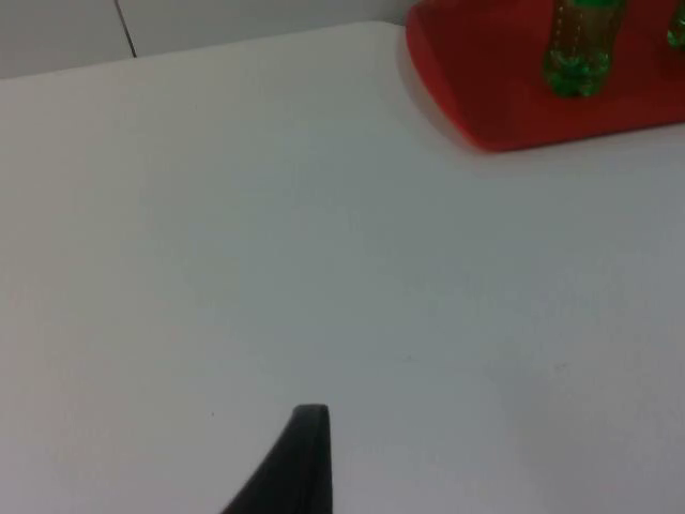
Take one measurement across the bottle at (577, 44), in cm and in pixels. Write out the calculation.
Physical size ~ 5.8 cm
Edge pixels: (550, 40), (612, 51)
Size in pixels = sqrt((612 - 550)**2 + (51 - 40)**2) = 63 px
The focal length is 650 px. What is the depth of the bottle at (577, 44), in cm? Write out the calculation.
Distance from the camera = focal length * physical size / size in pixels = 650 * 5.8 / 63 = 59.8 cm
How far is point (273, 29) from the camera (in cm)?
73.3
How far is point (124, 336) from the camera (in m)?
0.488
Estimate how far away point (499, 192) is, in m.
0.570
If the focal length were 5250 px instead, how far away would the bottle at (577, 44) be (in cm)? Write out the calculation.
Distance from the camera = focal length * physical size / size in pixels = 5250 * 5.8 / 63 = 483.3 cm
